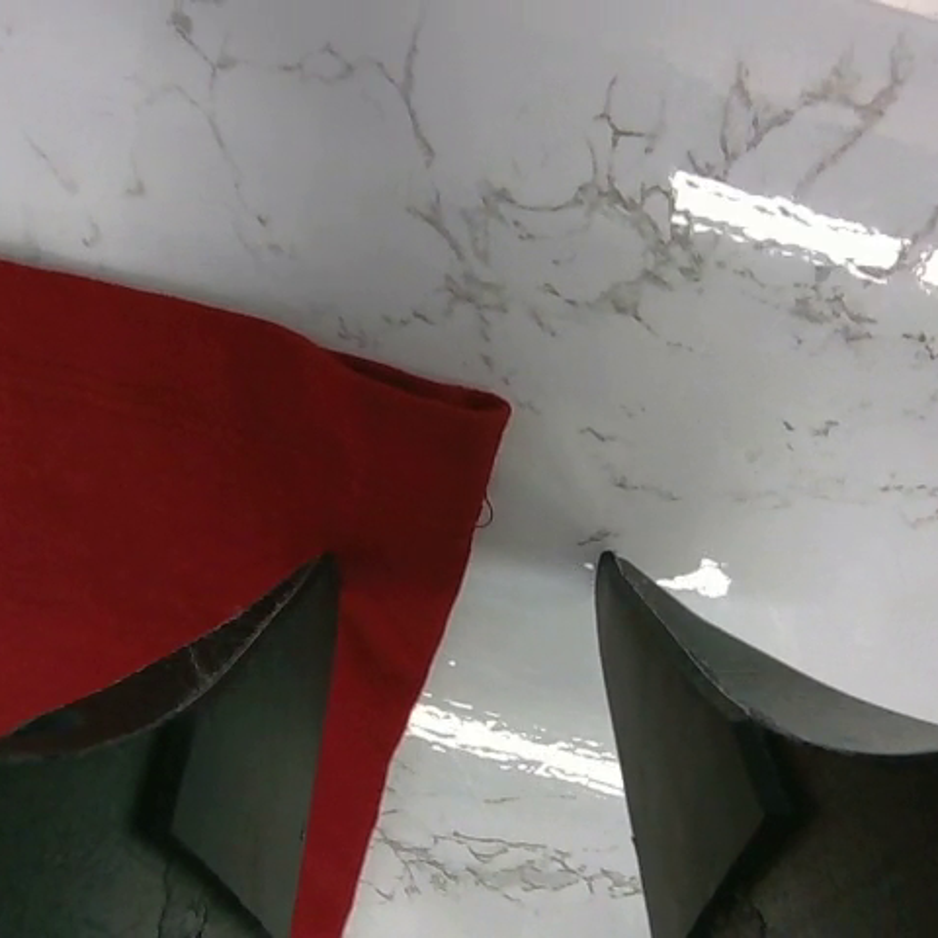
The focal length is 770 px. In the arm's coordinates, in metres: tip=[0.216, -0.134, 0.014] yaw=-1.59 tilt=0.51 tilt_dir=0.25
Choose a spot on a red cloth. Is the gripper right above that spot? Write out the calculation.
Red cloth: pixel (98, 464)
Spot straight below the gripper: (468, 566)
Error right in the image ≈ -0.074 m
Error up in the image ≈ 0.020 m
Image right, in the arm's axes = (cos(yaw), sin(yaw)) = (cos(-1.59), sin(-1.59)) = (-0.019, -1.000)
Image up, in the arm's axes = (-sin(yaw), cos(yaw)) = (1.000, -0.019)
Move = error right × image right + error up × image up = -0.074 × (-0.019, -1.000) + 0.020 × (1.000, -0.019) = (0.021, 0.074) m
Target = tip + move = (0.216, -0.134) + (0.021, 0.074) = (0.237, -0.060) m
Length of the move = √(0.021² + 0.074²) = 0.077 m
Lined up (within 0.02 m)? 0.077 ≥ 0.02, so no
